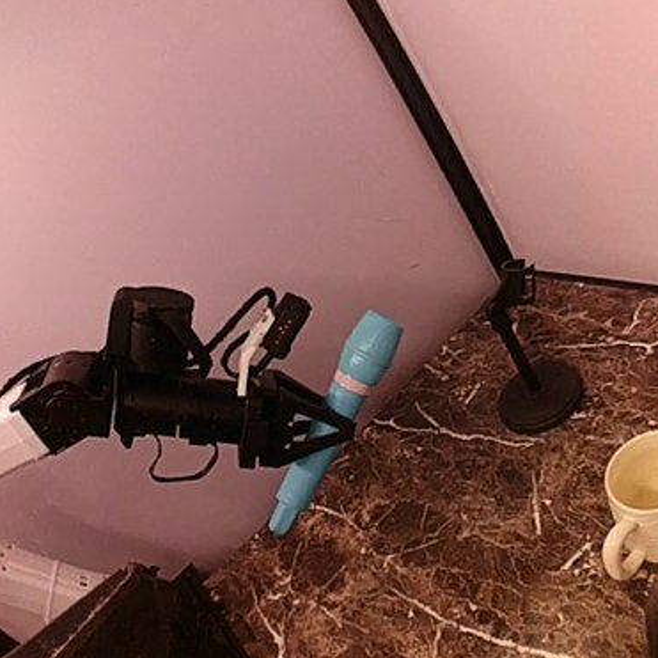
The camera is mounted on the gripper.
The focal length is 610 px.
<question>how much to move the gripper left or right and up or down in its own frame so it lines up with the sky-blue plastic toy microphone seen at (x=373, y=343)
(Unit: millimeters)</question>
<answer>It's 30 mm to the left and 178 mm down in the gripper's frame.</answer>
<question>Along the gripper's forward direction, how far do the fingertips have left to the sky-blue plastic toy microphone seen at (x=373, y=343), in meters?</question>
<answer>0.398 m forward.</answer>
